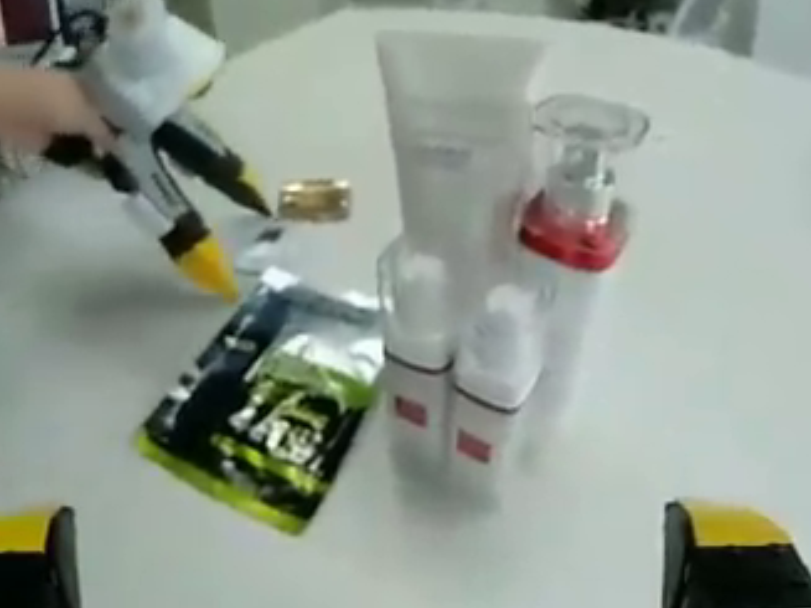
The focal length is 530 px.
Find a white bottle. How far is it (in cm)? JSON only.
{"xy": [494, 366], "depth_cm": 16.9}
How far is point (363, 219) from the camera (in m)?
0.42
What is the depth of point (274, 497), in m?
0.24
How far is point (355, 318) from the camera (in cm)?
32.7
